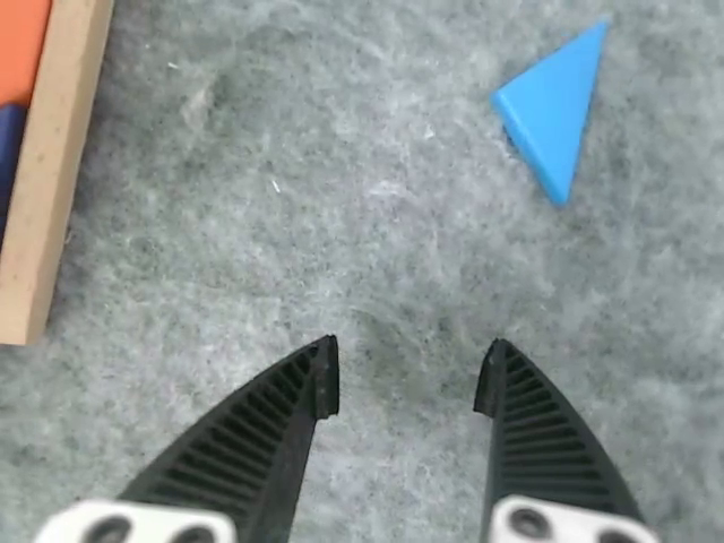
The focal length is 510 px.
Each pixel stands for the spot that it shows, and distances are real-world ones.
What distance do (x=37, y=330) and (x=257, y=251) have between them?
0.059 meters

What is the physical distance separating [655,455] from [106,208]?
16.7 centimetres

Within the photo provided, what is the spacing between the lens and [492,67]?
0.448 feet

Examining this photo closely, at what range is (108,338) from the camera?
0.137m

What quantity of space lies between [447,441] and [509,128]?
0.088 metres

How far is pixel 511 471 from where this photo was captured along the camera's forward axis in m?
0.086

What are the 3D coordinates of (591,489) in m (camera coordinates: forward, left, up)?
(0.083, -0.035, -0.035)

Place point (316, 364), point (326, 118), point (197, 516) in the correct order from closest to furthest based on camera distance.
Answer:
point (197, 516), point (316, 364), point (326, 118)

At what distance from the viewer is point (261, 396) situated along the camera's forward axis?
0.102 metres

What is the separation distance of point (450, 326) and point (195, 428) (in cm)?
7.4

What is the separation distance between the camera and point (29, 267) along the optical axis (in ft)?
0.420

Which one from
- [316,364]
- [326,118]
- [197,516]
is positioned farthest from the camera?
[326,118]

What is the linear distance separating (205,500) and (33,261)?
86mm

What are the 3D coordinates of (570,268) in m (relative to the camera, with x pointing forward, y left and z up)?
(0.142, -0.055, 0.001)

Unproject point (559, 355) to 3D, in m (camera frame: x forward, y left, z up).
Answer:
(0.144, -0.053, -0.024)

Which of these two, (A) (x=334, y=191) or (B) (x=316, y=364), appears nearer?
(B) (x=316, y=364)

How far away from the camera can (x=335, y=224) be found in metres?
0.138

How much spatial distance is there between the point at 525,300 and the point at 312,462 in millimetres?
75

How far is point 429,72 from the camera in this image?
0.136 metres

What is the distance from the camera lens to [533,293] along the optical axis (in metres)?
0.143

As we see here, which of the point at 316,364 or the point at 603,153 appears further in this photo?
the point at 603,153

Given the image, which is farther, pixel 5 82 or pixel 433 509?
pixel 433 509

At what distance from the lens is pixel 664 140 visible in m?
0.141
